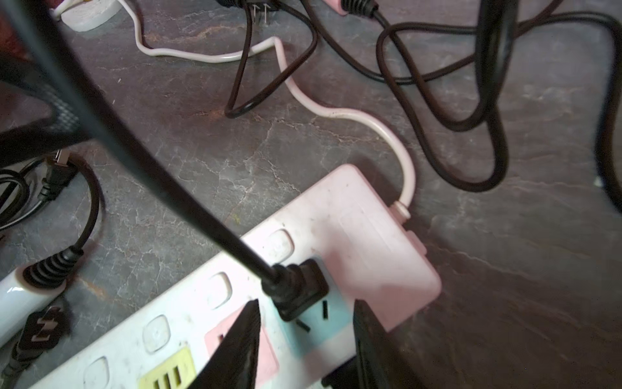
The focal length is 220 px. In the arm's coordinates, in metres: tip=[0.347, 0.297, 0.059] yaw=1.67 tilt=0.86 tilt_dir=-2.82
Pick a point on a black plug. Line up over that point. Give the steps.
Black plug: at (296, 289)
Going straight down, the gripper lands at: (315, 311)
Offset right in the image: about -0.001 m
Offset up in the image: about 0.009 m
Image right, in the arm's axes = (cos(yaw), sin(yaw)) = (cos(1.67), sin(1.67)) = (-0.099, 0.995)
Image up, in the arm's axes = (-sin(yaw), cos(yaw)) = (-0.995, -0.099)
Move = offset right * image right + offset up * image up = -0.001 * (-0.099, 0.995) + 0.009 * (-0.995, -0.099) = (-0.009, -0.002) m
Goal = tip + move = (0.347, 0.297) + (-0.009, -0.002) = (0.338, 0.295) m
Length of the move = sqrt((-0.009)^2 + (-0.002)^2) = 0.009 m
Lined up before moving (within 0.02 m)? 0.009 < 0.02, so yes
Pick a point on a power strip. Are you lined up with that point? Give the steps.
Power strip: at (363, 215)
Going straight down, the gripper lands at: (315, 311)
Offset right in the image: about 0.026 m
Offset up in the image: about 0.044 m
Image right, in the arm's axes = (cos(yaw), sin(yaw)) = (cos(1.67), sin(1.67)) = (-0.099, 0.995)
Image up, in the arm's axes = (-sin(yaw), cos(yaw)) = (-0.995, -0.099)
Move = offset right * image right + offset up * image up = 0.026 * (-0.099, 0.995) + 0.044 * (-0.995, -0.099) = (-0.046, 0.022) m
Goal = tip + move = (0.347, 0.297) + (-0.046, 0.022) = (0.301, 0.319) m
Length of the move = sqrt((-0.046)^2 + 0.022^2) = 0.051 m
Lined up (within 0.02 m)? 0.051 >= 0.02, so no
